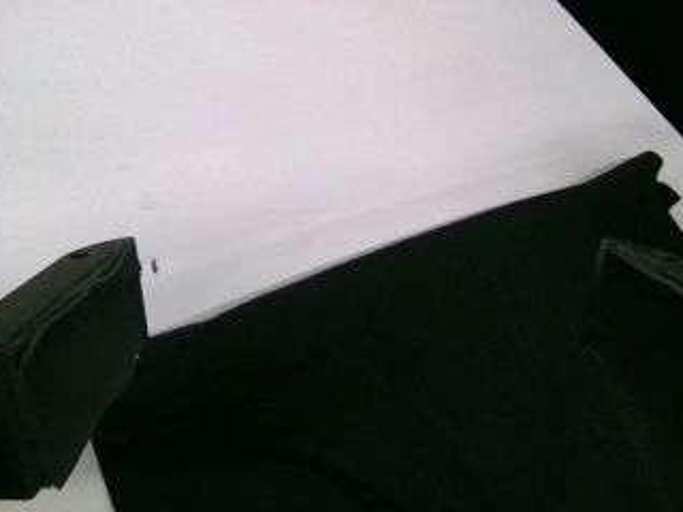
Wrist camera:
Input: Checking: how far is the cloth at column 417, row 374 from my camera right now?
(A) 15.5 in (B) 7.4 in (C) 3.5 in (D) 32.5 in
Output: B
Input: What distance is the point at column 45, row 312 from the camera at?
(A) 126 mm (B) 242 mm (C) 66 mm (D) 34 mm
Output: C
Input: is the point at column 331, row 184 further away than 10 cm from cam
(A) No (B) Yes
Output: B
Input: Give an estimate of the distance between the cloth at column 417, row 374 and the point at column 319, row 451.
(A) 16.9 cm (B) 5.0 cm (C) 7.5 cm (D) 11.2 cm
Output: B
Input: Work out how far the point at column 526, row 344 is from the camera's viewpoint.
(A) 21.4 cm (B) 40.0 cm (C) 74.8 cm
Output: A
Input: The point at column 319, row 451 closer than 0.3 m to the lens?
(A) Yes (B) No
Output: A
